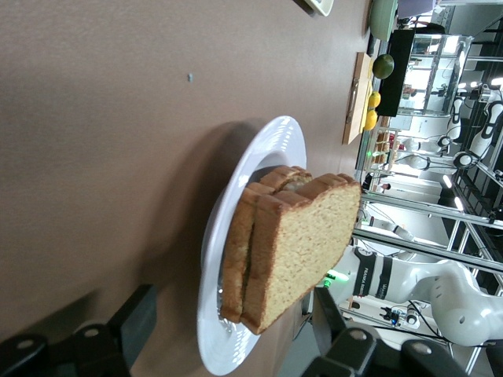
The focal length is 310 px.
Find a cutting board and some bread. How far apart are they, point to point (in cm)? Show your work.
Cutting board: pixel (362, 78), depth ≈ 82.8 cm
Bread: pixel (302, 228), depth ≈ 22.6 cm
Gap across the image ≈ 42.7 cm
Depth gap = 82.8 − 22.6 = 60.2 cm
Total distance = √(gap across the image² + depth gap²) = √(42.7² + 60.2²) = 73.8 cm
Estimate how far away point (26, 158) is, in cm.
10.4
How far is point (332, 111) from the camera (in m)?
0.614
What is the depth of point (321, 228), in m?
0.254
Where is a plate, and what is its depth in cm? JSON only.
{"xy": [225, 342], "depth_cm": 23.4}
